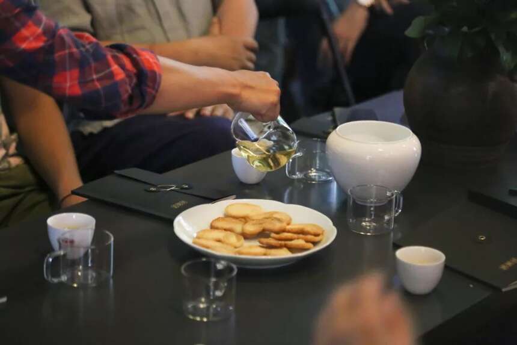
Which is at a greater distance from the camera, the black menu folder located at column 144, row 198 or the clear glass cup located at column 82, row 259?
Looks like the black menu folder.

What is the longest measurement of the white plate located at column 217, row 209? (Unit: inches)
Somewhere around 8.9 in.

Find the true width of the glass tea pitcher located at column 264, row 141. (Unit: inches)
Probably around 3.4 in.

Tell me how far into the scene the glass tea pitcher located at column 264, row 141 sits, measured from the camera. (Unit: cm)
185.2 cm.

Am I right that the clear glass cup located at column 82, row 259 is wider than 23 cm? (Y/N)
N

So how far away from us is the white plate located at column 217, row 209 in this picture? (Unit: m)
It's 1.731 m away.

